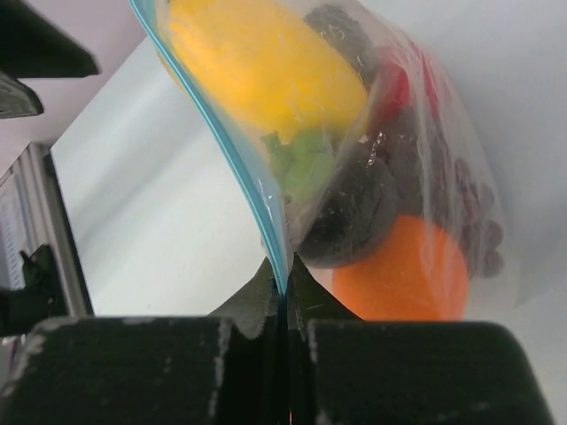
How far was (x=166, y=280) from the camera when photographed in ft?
1.37

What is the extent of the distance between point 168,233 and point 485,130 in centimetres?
35.5

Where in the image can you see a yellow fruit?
(266,66)

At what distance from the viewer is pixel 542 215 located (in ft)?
0.84

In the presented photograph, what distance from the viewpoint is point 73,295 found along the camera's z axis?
19.23 inches

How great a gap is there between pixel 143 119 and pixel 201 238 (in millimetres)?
211

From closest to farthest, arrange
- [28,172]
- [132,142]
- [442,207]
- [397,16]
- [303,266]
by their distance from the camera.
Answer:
[303,266] → [442,207] → [397,16] → [132,142] → [28,172]

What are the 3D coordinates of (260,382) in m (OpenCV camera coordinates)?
(-0.004, 0.027, 0.055)

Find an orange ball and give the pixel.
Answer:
[400,276]

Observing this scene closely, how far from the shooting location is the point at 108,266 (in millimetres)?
470

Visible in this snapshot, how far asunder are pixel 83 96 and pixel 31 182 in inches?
7.05

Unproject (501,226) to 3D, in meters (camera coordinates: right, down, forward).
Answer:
(0.167, 0.009, 0.266)

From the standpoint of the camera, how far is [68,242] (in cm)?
52.9

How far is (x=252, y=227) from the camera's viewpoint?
0.37m

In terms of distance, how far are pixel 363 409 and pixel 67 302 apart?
0.56 meters

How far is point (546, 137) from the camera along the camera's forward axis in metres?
0.26

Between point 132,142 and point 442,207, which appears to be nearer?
point 442,207

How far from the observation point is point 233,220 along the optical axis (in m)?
0.39

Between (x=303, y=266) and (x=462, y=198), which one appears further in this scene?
(x=462, y=198)
